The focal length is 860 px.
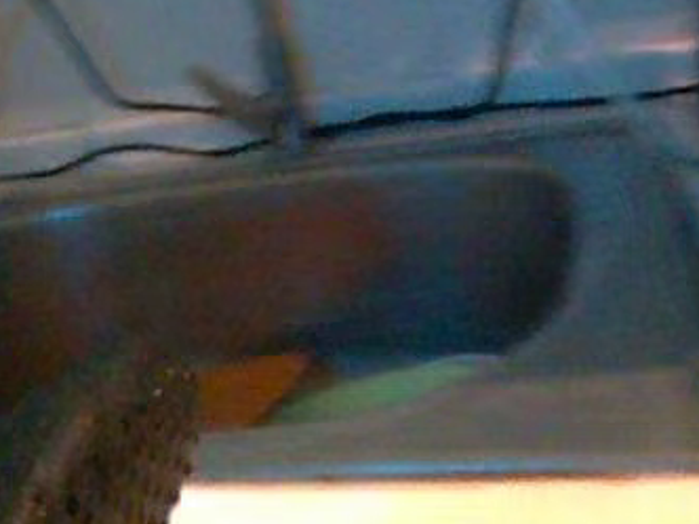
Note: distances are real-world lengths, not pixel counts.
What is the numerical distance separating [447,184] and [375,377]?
0.138 metres

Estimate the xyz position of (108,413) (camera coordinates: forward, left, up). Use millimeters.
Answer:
(81, 23, -14)

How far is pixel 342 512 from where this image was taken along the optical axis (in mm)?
226

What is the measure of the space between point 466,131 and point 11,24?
39.2 centimetres

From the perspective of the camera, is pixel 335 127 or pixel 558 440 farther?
pixel 335 127

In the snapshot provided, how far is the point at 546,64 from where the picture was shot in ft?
2.026

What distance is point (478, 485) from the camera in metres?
0.222

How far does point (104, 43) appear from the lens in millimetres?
706

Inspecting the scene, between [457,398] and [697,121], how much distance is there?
332mm

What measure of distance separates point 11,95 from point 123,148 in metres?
0.109

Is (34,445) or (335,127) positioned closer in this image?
(34,445)

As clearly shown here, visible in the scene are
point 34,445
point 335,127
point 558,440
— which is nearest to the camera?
point 34,445

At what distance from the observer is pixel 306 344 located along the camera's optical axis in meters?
0.640

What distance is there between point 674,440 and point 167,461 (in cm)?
17.3

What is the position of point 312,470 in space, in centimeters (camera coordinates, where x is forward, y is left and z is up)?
(24.8, 1.0, -6.2)

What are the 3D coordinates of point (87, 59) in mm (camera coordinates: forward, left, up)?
(719, 213, 166)

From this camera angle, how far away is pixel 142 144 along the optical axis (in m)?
0.737

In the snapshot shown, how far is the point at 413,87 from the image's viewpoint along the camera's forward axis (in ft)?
2.165

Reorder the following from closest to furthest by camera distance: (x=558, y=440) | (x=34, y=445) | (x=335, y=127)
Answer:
1. (x=34, y=445)
2. (x=558, y=440)
3. (x=335, y=127)

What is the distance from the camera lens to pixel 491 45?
62.8 centimetres

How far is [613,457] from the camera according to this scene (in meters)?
0.221

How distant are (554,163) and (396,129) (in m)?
0.180
